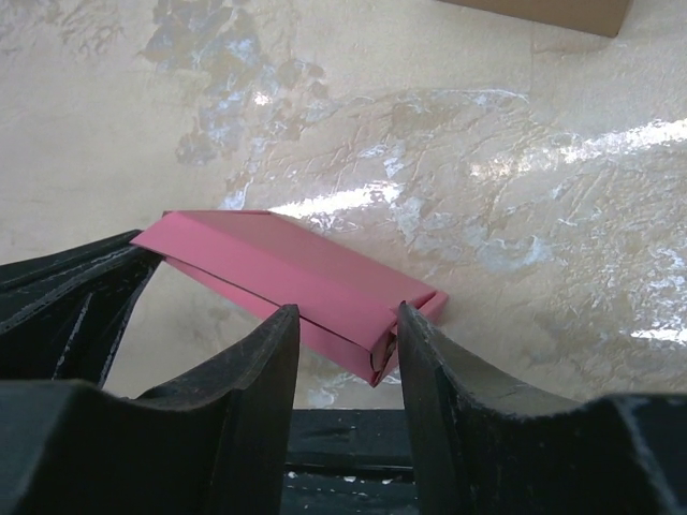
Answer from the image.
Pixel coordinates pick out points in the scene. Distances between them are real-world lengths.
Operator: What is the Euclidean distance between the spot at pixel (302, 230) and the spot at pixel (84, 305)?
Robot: That's roughly 12.1 cm.
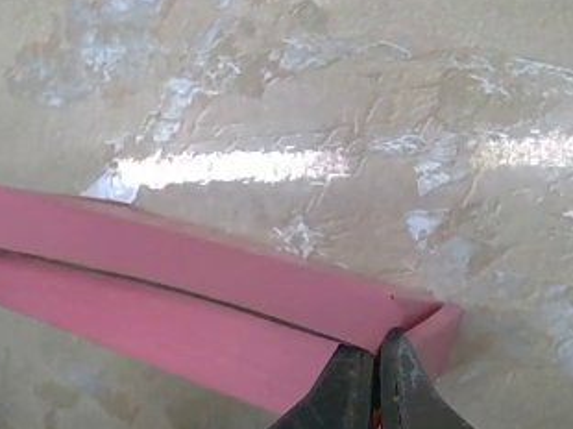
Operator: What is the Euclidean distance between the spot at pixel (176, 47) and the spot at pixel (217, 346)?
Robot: That's roughly 13.7 cm.
